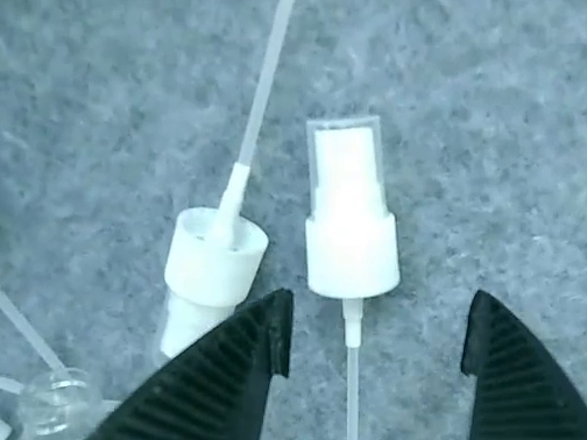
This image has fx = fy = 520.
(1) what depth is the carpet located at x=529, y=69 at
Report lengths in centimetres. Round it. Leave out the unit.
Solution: 12
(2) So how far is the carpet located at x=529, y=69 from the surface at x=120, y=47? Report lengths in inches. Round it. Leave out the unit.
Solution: 4
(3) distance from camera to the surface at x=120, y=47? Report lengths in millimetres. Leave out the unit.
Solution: 135
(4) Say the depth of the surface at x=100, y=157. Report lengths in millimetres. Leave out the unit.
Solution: 144
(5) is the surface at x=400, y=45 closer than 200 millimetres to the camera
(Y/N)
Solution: Y
